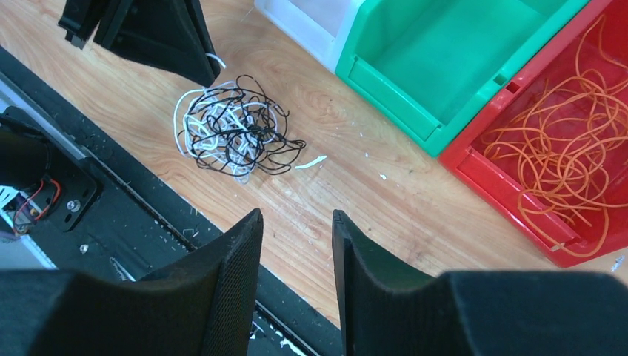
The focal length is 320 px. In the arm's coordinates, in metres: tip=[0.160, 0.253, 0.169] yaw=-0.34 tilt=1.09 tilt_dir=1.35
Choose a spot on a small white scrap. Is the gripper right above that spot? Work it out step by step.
Small white scrap: at (319, 159)
Where the gripper would land: (344, 231)
Offset right in the picture ~ -0.023 m
Offset up in the picture ~ 0.070 m
Picture right, in the arm's axes = (cos(yaw), sin(yaw)) = (cos(-0.34), sin(-0.34)) = (0.943, -0.333)
Picture up, in the arm's axes = (-sin(yaw), cos(yaw)) = (0.333, 0.943)
Move = offset right * picture right + offset up * picture up = -0.023 * (0.943, -0.333) + 0.070 * (0.333, 0.943) = (0.002, 0.074) m
New position = tip + move = (0.160, 0.253) + (0.002, 0.074) = (0.162, 0.327) m
Distance to move = sqrt(0.002**2 + 0.074**2) = 0.074 m
Lined up (within 0.02 m)? 0.074 >= 0.02, so no
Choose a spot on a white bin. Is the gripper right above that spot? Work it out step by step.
White bin: at (301, 16)
Where the gripper would land: (344, 231)
Offset right in the picture ~ -0.030 m
Offset up in the picture ~ 0.197 m
Picture right, in the arm's axes = (cos(yaw), sin(yaw)) = (cos(-0.34), sin(-0.34)) = (0.943, -0.333)
Picture up, in the arm's axes = (-sin(yaw), cos(yaw)) = (0.333, 0.943)
Move = offset right * picture right + offset up * picture up = -0.030 * (0.943, -0.333) + 0.197 * (0.333, 0.943) = (0.037, 0.196) m
New position = tip + move = (0.160, 0.253) + (0.037, 0.196) = (0.197, 0.449) m
Distance to move = sqrt(0.037**2 + 0.196**2) = 0.199 m
Lined up (within 0.02 m)? 0.199 >= 0.02, so no
